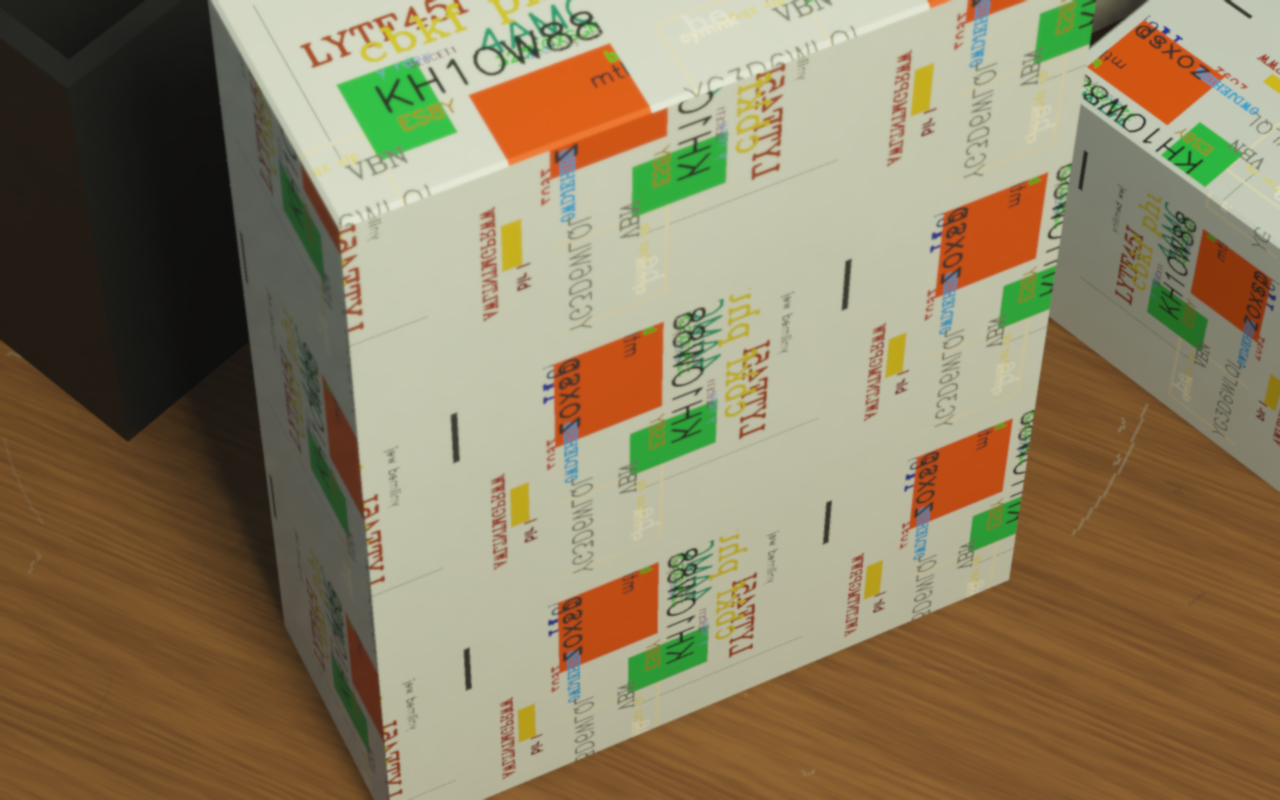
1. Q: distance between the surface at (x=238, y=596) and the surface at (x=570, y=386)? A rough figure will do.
Around 16 cm, point to point.
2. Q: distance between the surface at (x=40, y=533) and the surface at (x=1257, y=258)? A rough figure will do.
Around 26 cm, point to point.
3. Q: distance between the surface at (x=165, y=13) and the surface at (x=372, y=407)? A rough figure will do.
Around 13 cm, point to point.
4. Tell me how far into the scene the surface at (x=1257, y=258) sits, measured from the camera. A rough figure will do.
I'd estimate 82 cm.
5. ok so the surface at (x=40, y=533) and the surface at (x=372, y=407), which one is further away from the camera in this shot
The surface at (x=40, y=533).
